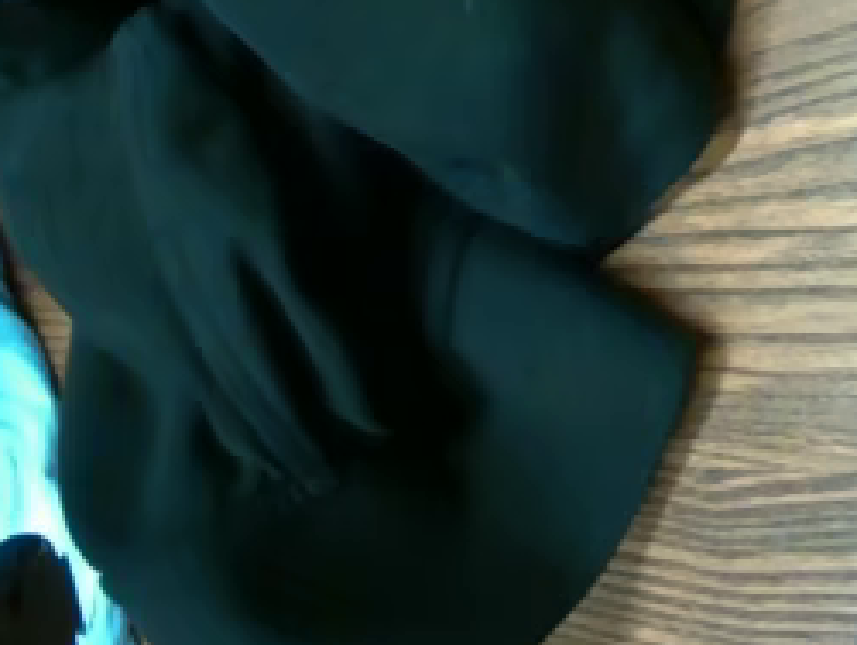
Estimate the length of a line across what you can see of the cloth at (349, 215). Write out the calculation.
True size: about 15.4 cm
Edges: (57, 295), (718, 115)
Apparent size = sqrt((718 - 57)^2 + (295 - 115)^2) = 685 px
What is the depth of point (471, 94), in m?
0.206
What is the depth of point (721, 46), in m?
0.237
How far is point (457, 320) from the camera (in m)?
0.263
